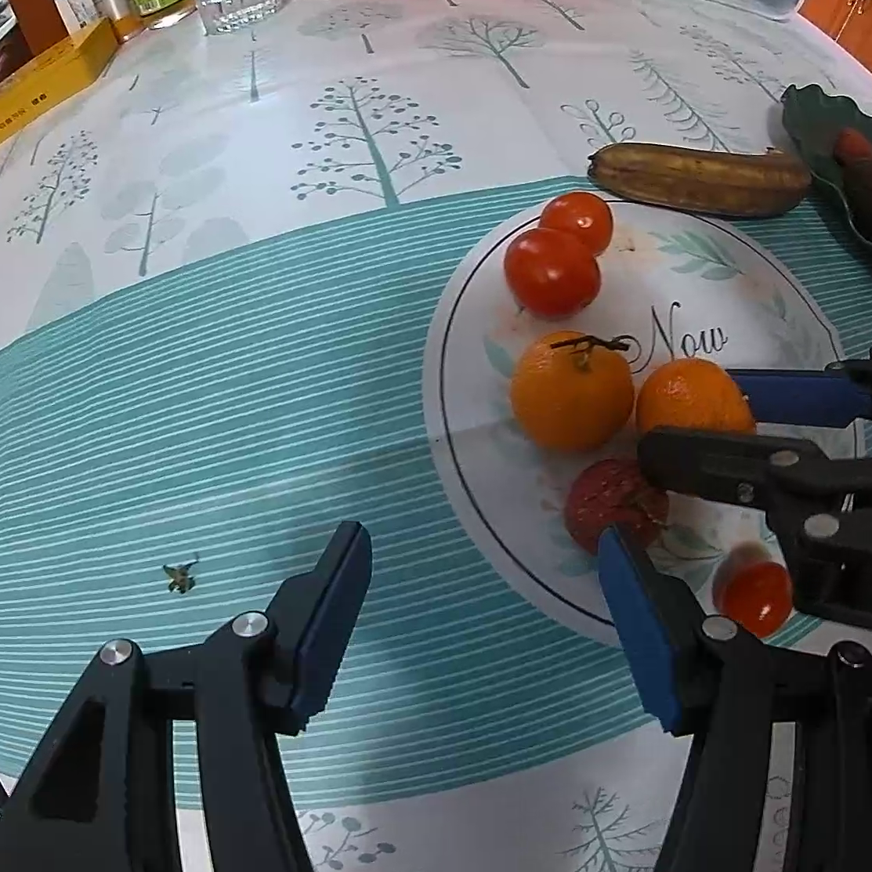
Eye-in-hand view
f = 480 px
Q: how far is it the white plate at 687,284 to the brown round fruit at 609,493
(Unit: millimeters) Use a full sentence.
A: As the crow flies, the white plate at 687,284 to the brown round fruit at 609,493 is 115 mm.
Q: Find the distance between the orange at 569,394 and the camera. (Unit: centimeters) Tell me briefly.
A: The depth of the orange at 569,394 is 14.1 cm.
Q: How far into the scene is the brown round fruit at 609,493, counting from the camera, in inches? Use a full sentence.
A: From the viewpoint of this photo, the brown round fruit at 609,493 is 5.4 in away.
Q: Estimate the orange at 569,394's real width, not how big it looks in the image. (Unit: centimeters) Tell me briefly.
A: The width of the orange at 569,394 is 3.8 cm.
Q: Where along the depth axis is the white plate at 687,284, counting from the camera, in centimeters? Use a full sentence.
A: Along the camera's viewing axis, the white plate at 687,284 is 19.7 cm out.
